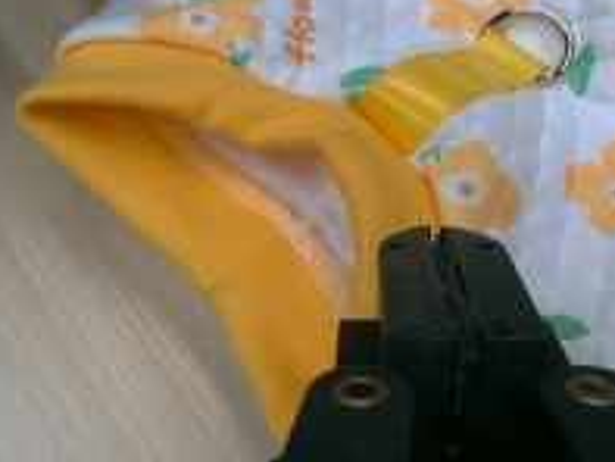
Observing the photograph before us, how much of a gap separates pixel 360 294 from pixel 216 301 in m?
0.04

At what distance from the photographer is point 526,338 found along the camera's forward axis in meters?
0.07

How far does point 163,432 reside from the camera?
16.1 cm

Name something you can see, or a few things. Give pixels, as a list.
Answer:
- metal ring (529, 32)

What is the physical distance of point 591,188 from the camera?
15.0cm

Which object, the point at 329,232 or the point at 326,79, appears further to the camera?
the point at 326,79

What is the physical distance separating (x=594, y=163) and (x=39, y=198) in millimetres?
148

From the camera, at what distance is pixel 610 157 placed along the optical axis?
15.5cm

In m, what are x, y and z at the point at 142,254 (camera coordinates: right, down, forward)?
(-0.043, 0.006, 0.183)

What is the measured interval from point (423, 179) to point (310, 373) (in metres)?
0.05

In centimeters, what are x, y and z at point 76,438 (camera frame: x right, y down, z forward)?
(-5.3, 4.8, 16.3)

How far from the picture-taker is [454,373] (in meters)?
0.07

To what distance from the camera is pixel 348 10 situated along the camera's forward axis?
0.590 ft

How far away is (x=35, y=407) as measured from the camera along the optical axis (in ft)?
0.55

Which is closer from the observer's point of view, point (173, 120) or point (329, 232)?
point (329, 232)

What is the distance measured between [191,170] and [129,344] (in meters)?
0.05

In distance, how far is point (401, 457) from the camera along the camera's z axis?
0.194ft

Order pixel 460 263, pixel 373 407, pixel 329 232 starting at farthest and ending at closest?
pixel 329 232
pixel 460 263
pixel 373 407
